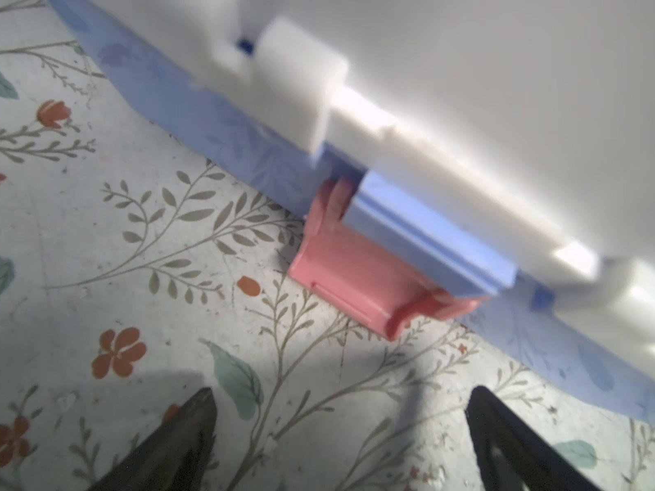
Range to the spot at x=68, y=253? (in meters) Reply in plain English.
The depth is 0.107 metres.
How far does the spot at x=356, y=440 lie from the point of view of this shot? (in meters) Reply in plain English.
Looks like 0.105 metres.
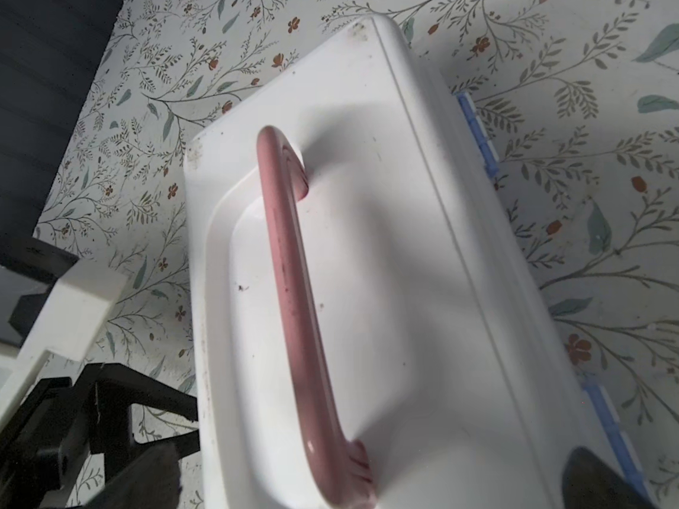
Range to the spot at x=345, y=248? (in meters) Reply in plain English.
The depth is 0.157 metres.
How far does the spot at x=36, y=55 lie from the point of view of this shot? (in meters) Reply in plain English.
Looks like 0.626 metres.
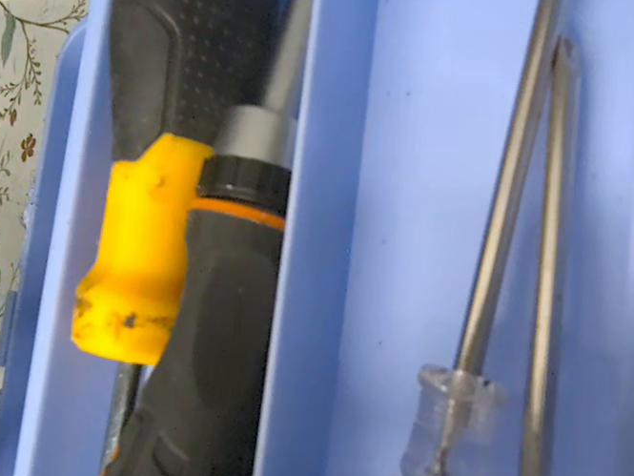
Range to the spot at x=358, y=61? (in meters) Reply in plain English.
The depth is 0.142 metres.
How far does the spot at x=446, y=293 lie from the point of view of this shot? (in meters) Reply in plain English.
Looks like 0.124 metres.
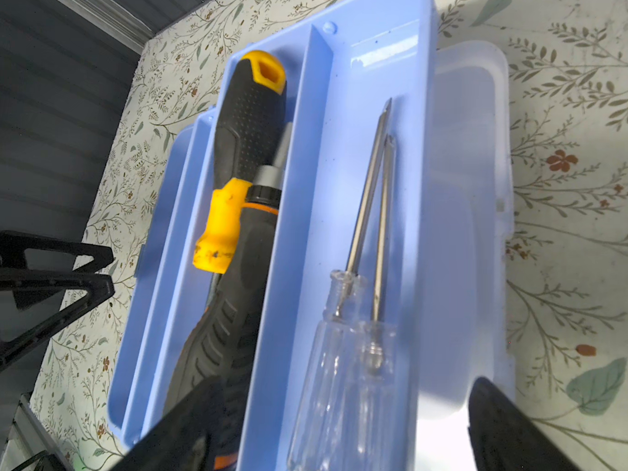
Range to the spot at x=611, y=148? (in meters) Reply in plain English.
The depth is 0.158 metres.
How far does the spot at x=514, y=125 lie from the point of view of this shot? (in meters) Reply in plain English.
Looks like 0.194 metres.
